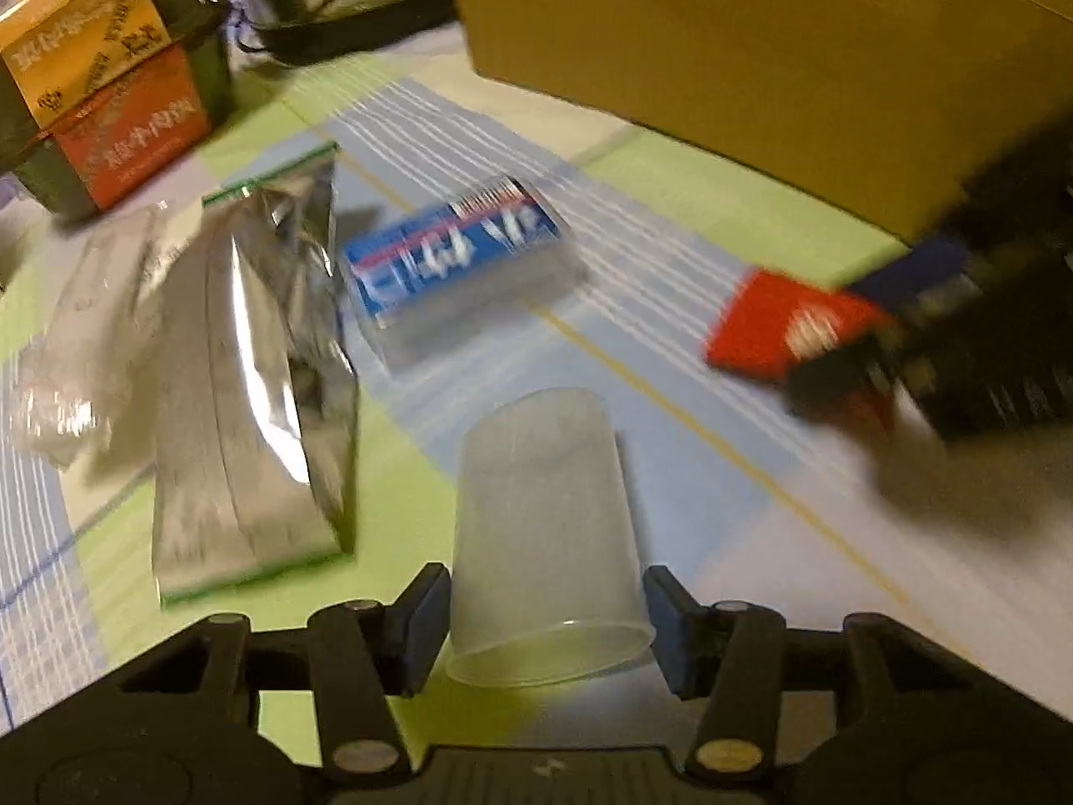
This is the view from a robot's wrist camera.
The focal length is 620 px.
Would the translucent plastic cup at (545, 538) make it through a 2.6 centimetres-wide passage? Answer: No.
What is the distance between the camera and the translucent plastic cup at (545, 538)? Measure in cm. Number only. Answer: 14.4
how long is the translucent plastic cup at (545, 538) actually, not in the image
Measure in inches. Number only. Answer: 3.0
